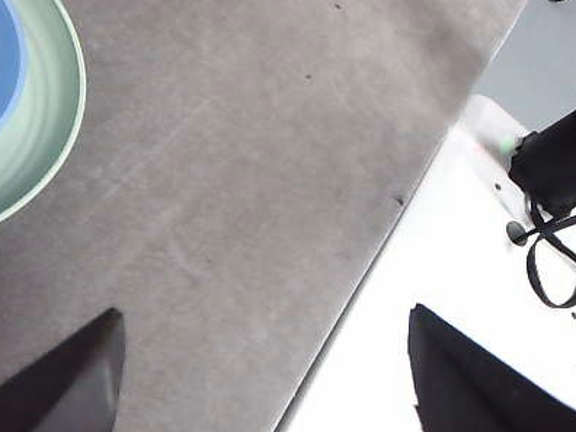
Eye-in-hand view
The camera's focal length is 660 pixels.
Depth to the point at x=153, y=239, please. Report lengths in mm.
356 mm
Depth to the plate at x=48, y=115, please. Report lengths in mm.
320 mm
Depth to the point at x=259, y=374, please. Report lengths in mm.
358 mm
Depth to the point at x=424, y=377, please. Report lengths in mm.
112 mm
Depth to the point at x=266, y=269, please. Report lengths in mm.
384 mm
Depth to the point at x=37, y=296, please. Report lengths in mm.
315 mm
